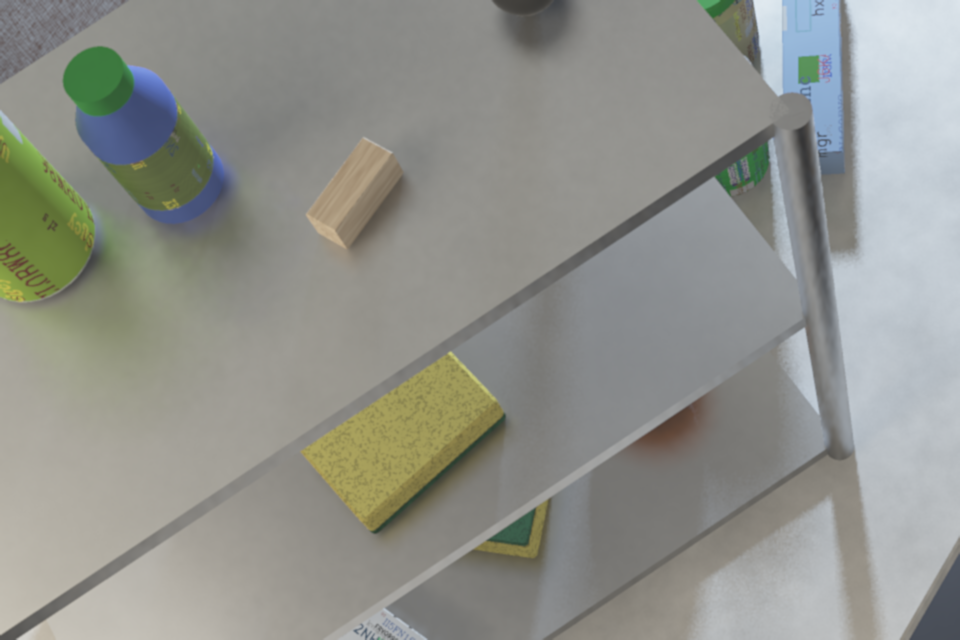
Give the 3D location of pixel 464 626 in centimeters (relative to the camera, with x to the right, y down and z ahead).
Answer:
(-1.1, 21.9, 130.2)

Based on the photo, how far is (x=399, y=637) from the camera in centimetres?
127.1

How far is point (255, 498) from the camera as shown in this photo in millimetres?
1117

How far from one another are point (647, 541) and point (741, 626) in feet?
0.290

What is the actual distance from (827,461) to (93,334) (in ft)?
1.965

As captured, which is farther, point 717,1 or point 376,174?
point 717,1

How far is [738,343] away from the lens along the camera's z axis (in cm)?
108.6

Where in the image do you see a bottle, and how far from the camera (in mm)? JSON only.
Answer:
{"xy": [142, 136], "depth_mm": 855}

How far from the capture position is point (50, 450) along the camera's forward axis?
890 mm

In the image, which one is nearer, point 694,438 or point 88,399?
point 88,399

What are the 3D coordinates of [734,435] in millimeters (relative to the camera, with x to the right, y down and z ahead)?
(183, 83, 1313)

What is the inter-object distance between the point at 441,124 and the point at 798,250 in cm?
21.7

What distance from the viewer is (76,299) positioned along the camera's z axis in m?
0.921

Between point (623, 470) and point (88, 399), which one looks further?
point (623, 470)

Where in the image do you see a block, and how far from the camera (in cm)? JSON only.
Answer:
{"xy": [355, 193], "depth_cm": 88.4}

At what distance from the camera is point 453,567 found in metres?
1.322

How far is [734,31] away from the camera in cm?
137.9

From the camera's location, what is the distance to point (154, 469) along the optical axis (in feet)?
2.864

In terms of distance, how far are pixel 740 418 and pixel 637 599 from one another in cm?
15.0
